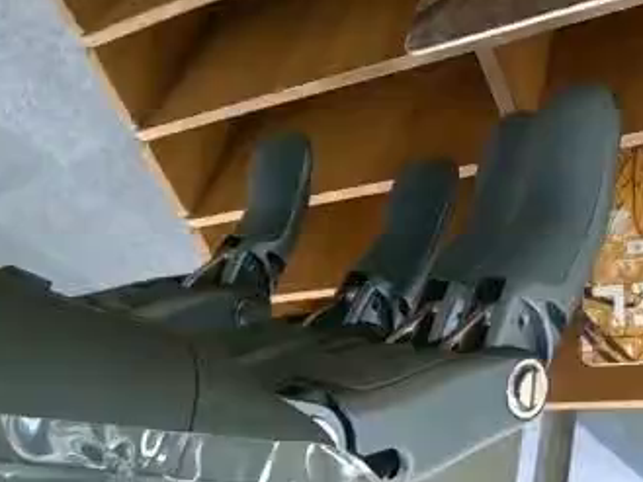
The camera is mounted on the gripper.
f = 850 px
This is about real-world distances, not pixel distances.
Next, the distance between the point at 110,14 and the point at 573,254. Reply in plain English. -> As the crow flies, the point at 110,14 to the point at 573,254 is 130 mm.
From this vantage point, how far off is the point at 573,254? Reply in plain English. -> The camera depth at the point at 573,254 is 129 mm.
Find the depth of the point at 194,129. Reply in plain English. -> The range from the camera to the point at 194,129 is 226 mm.
